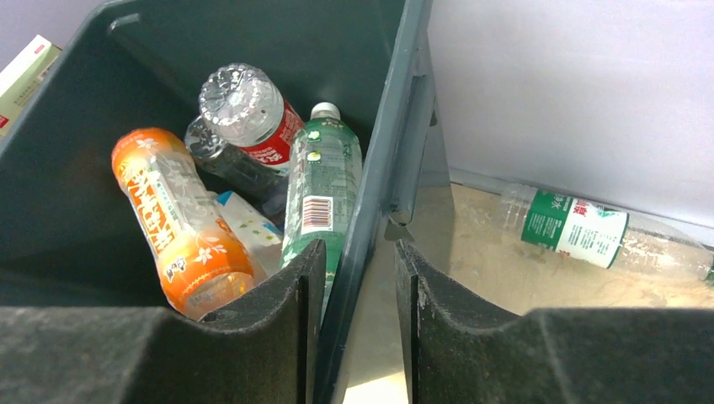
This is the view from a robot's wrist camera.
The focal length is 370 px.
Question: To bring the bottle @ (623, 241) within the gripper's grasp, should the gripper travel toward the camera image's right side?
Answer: Yes

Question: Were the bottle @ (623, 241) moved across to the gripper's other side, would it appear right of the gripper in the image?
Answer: No

